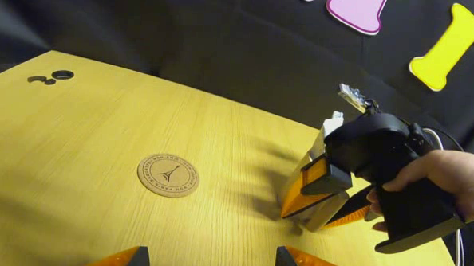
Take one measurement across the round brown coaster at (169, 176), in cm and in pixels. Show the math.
True size ≈ 9.1 cm
Edges: (138, 165), (196, 184)
Apparent size = sqrt((196 - 138)^2 + (184 - 165)^2) = 61 px
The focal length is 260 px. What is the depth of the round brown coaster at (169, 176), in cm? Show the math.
Distance from the camera = focal length * true size / apparent size = 260 * 9.1 / 61 = 38.8 cm
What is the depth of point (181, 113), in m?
0.514
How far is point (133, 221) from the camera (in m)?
0.283
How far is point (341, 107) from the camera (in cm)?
58.3
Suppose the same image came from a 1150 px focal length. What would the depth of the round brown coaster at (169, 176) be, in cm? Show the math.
Distance from the camera = focal length * true size / apparent size = 1150 * 9.1 / 61 = 171.6 cm
